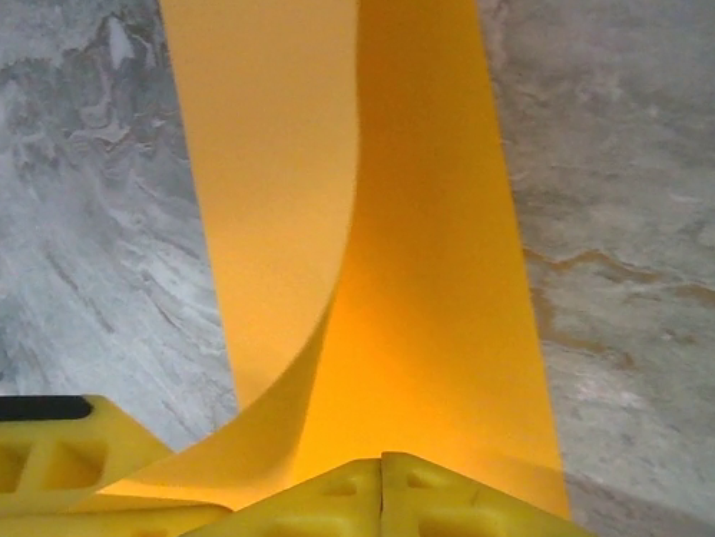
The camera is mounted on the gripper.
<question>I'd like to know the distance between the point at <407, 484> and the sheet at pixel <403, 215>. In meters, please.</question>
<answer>around 0.058 meters</answer>
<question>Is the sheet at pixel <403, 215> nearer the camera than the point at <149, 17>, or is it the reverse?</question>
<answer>the sheet at pixel <403, 215></answer>
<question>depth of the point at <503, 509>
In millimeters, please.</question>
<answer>around 71 millimeters</answer>
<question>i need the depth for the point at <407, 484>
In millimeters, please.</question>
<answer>around 80 millimeters</answer>
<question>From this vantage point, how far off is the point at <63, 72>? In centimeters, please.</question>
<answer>around 27.0 centimeters</answer>
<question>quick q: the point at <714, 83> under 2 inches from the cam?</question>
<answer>nope</answer>
